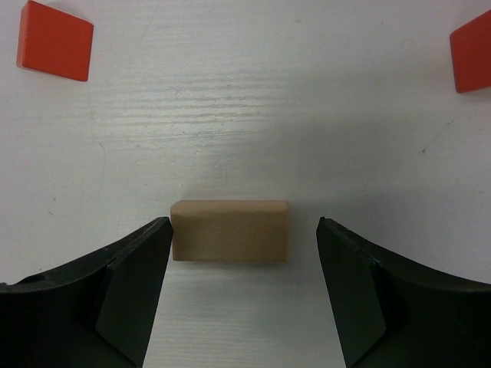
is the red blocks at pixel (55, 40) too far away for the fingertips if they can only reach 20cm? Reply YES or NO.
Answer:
NO
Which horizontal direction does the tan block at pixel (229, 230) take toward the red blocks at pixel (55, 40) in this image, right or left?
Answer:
left
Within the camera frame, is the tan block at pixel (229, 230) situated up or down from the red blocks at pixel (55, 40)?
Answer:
down
